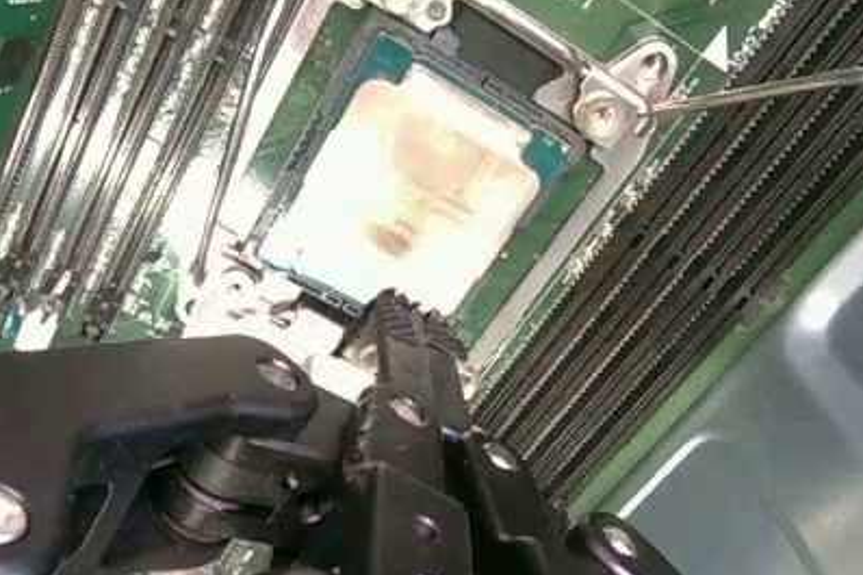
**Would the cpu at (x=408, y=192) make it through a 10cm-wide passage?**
yes

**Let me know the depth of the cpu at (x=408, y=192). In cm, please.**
18cm or so.

